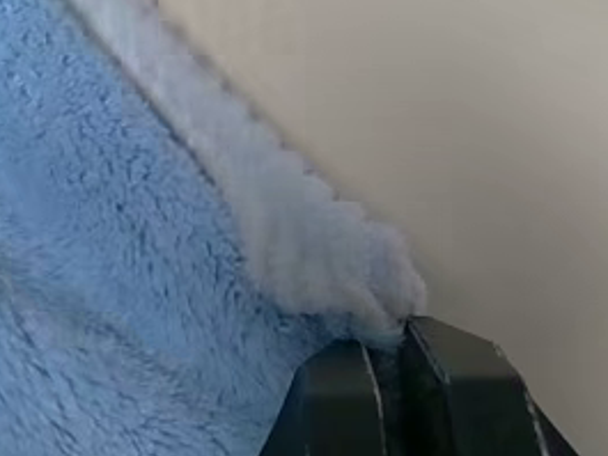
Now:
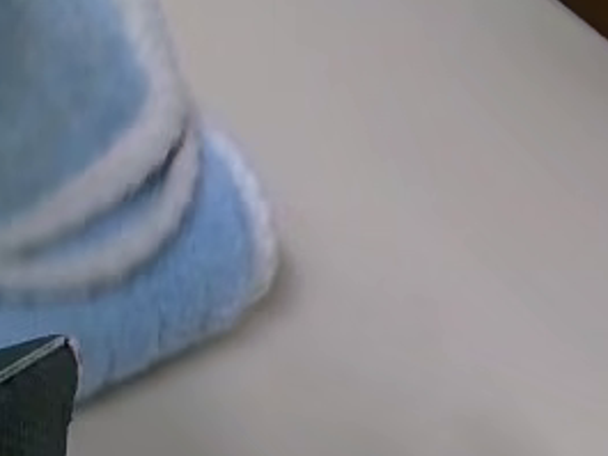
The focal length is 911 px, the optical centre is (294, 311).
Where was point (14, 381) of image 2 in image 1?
on the gripper
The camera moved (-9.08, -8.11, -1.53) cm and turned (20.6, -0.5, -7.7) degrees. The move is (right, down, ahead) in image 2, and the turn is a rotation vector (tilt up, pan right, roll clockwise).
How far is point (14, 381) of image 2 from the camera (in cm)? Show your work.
Same point in image 1: it moves with the camera, so can't triangulate
Depth by eye ≈ 8.4 cm
